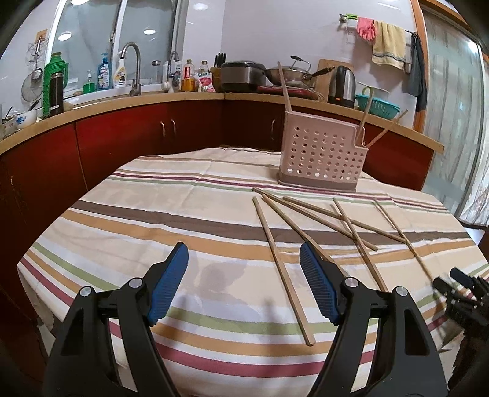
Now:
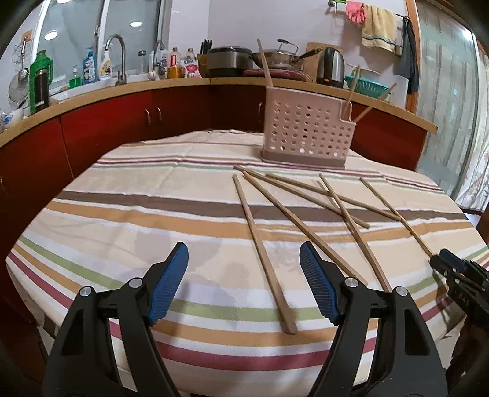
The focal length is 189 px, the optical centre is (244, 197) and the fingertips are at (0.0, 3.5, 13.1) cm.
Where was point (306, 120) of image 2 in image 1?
[322, 146]
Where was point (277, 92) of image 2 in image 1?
[296, 118]
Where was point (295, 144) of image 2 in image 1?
[310, 168]
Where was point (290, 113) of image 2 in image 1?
[307, 138]
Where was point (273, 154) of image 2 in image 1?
[290, 176]
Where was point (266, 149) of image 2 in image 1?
[283, 172]
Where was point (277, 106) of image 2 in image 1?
[296, 131]
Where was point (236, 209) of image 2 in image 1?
[258, 232]
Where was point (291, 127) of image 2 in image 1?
[308, 152]
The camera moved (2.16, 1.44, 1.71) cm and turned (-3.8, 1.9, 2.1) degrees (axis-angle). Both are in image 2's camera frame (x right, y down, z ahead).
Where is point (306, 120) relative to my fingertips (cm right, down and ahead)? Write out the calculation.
Same point in image 1: (322, 146)
Lens distortion: too large to triangulate
Estimated depth ≈ 30.7 cm
Right of the camera ≈ 11.0 cm
Down from the camera ≈ -13.7 cm
From the fingertips = (right, down, depth) − fingertips = (11.0, -13.7, 30.7) − (0.0, 3.5, 13.1) = (11.0, -17.2, 17.6) cm
Between the fingers? no
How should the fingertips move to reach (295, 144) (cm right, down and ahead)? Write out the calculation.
Same point in image 1: (310, 168)
Lens distortion: small
Without the rotation = (310, 168) rotated by (3.8, -1.9, -2.1) degrees = (303, 153)
Shift in y = 153 − 144 = 9 px, too small to triangulate
Estimated depth ≈ 33.7 cm
Right of the camera ≈ 9.4 cm
Down from the camera ≈ -10.0 cm
From the fingertips = (right, down, depth) − fingertips = (9.4, -10.0, 33.7) − (0.0, 3.5, 13.1) = (9.4, -13.5, 20.6) cm
Between the fingers? no
